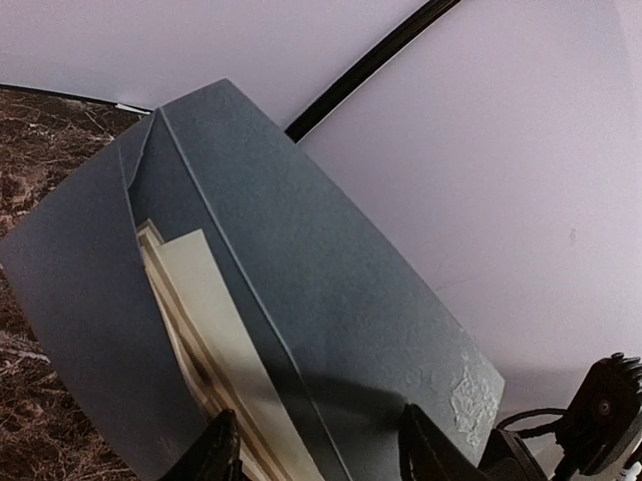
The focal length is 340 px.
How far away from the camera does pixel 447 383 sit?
0.270ft

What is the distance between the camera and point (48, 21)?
0.941ft

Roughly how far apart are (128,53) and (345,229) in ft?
1.687

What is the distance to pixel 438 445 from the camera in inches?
2.66

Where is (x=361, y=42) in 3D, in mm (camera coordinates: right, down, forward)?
(98, -401, 608)

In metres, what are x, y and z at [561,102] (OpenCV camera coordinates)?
(0.427, -0.239, 0.451)

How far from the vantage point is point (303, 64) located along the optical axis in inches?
23.86

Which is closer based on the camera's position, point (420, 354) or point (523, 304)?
point (420, 354)

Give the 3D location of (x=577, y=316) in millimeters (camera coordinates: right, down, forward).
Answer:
(438, 123, 444)

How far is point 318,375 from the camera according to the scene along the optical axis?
79 millimetres

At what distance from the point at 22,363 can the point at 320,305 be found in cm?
29.3

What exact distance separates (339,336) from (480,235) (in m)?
0.556

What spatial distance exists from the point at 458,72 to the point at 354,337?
0.652 metres

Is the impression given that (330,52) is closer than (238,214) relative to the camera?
No

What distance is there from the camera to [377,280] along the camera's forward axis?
7.6 centimetres

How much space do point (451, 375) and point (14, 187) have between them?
41.4 centimetres

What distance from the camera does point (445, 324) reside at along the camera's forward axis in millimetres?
80

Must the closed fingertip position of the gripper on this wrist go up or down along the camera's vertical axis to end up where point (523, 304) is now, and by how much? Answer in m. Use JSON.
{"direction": "down", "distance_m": 0.052}

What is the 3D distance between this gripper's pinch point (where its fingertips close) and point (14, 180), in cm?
39.2

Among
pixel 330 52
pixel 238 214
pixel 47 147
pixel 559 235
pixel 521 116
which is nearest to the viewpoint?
pixel 238 214

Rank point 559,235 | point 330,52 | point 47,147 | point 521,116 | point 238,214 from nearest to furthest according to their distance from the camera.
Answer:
point 238,214, point 47,147, point 559,235, point 521,116, point 330,52

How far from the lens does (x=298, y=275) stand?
75 millimetres

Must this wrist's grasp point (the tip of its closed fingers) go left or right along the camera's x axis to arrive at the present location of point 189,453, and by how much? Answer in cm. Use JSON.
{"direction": "left", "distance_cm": 3.1}

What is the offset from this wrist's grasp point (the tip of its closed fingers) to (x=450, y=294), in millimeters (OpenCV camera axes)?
(248, 40, 493)

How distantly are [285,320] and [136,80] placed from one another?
542 millimetres

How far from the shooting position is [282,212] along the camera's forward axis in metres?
0.073

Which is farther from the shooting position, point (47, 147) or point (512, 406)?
point (512, 406)
